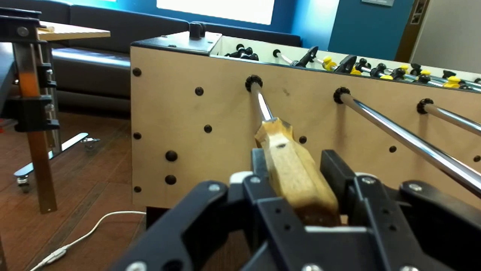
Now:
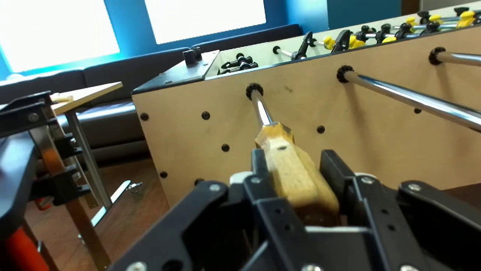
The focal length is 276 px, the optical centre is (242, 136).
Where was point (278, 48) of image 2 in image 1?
[278, 52]
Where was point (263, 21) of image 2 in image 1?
[268, 23]
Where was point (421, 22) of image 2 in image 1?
[411, 73]
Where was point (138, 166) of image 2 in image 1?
[100, 122]
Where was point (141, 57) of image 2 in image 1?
[137, 14]
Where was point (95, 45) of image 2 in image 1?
out of view
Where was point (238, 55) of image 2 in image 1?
[239, 45]
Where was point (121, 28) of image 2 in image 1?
out of view
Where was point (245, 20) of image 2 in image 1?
[251, 15]
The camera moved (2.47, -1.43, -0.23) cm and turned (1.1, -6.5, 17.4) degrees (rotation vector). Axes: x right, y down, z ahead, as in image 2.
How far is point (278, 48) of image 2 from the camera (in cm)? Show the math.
In image 1: (278, 52)
Lens distortion: small
Corrected for the turn = (278, 52) rotated by (-1.1, 6.5, -17.4) degrees = (283, 45)
Shift in x = 283 − 278 = 5 px, too small to triangulate
Estimated depth ≈ 115.5 cm
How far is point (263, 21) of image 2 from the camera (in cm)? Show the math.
In image 1: (268, 23)
Lens distortion: small
Corrected for the turn = (268, 23) rotated by (-1.1, 6.5, -17.4) degrees = (265, 21)
Shift in x = 265 − 263 = 2 px, too small to triangulate
Estimated depth ≈ 343.1 cm
